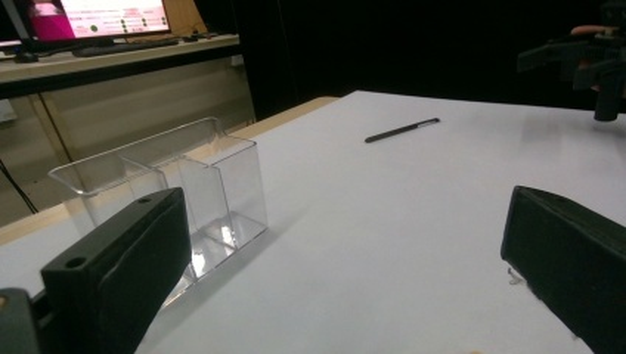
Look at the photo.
- Is the organizer at (x=207, y=201) out past 30 cm from the camera? (yes/no)
- No.
- What depth does the camera see the pen at (x=402, y=130) at?
- 49.7 cm.
- Is the point at (x=99, y=73) further away from the camera than the point at (x=346, y=127)? (yes/no)
- Yes.
- depth of the point at (x=538, y=245)
- 7.5 cm.
